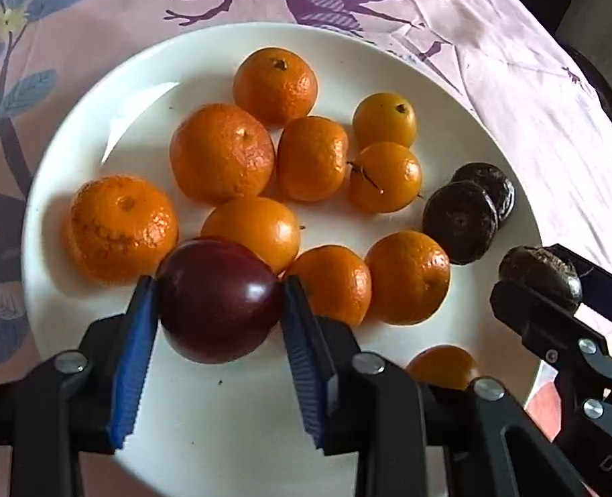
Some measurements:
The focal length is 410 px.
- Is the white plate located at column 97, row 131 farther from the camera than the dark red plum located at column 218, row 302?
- yes
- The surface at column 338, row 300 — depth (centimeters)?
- 15.4cm.
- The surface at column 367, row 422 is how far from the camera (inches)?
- It's about 2.8in away.
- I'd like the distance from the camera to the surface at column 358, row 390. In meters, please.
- Close to 0.080m.
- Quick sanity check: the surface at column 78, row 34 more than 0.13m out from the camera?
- yes
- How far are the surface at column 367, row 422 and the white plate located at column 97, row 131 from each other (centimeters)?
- 16.2cm
